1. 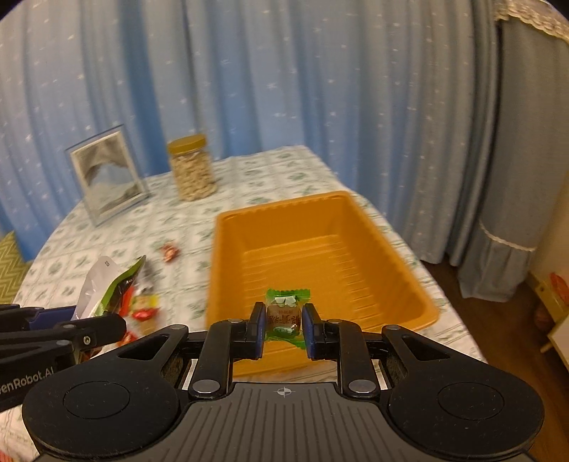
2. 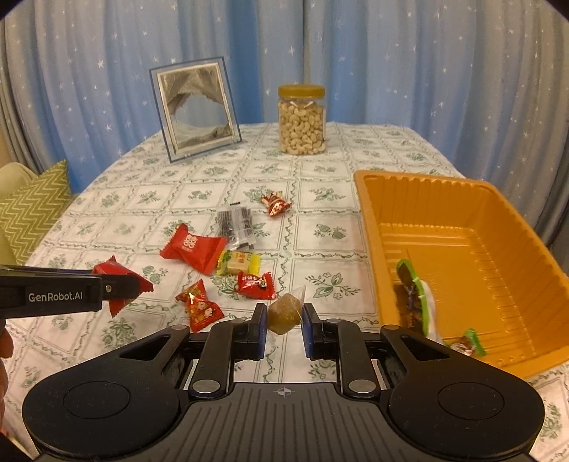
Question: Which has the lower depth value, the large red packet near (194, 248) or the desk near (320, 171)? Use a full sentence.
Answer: Depth-wise, of the large red packet near (194, 248) and the desk near (320, 171), the nearer is the large red packet.

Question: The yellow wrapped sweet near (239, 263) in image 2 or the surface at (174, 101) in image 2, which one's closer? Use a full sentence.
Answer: Of the surface at (174, 101) in image 2 and the yellow wrapped sweet near (239, 263) in image 2, the lower depth value goes to the yellow wrapped sweet near (239, 263) in image 2.

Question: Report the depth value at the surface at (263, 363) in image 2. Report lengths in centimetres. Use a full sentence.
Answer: The estimated depth of the surface at (263, 363) in image 2 from the camera is 19.9 cm.

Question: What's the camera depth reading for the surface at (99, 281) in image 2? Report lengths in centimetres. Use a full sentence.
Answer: The picture puts the surface at (99, 281) in image 2 at a depth of 12.4 cm.

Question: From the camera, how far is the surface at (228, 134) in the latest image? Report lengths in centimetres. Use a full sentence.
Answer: The range from the camera to the surface at (228, 134) in the latest image is 55.0 cm.

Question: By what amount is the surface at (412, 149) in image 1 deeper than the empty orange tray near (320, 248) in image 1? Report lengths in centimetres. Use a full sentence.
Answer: The surface at (412, 149) in image 1 sits deeper in the scene than the empty orange tray near (320, 248) in image 1, by 61.0 cm.

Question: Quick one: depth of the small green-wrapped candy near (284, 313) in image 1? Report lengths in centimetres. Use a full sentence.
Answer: The small green-wrapped candy near (284, 313) in image 1 appears at a camera distance of 13.8 cm.

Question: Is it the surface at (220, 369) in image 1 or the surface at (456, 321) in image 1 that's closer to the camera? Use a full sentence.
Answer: For the surface at (220, 369) in image 1 versus the surface at (456, 321) in image 1, closer to the camera is the surface at (220, 369) in image 1.

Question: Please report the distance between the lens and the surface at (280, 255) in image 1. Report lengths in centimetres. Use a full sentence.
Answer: From the lens, the surface at (280, 255) in image 1 is about 40.7 cm away.

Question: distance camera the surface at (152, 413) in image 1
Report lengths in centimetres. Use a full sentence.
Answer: In camera coordinates, the surface at (152, 413) in image 1 has a depth of 4.4 cm.

